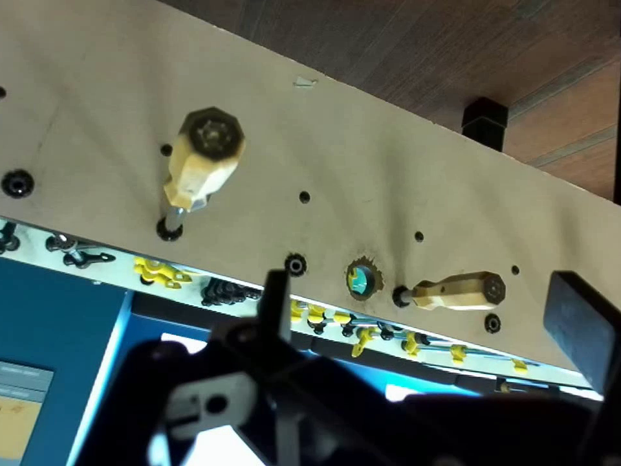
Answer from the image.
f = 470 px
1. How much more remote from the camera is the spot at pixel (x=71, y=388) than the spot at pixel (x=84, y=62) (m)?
1.07
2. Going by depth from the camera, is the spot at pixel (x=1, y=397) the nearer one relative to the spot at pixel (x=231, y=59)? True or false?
False.
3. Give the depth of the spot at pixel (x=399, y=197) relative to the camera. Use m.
0.63
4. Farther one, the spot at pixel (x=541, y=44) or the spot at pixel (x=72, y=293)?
spot at pixel (x=72, y=293)
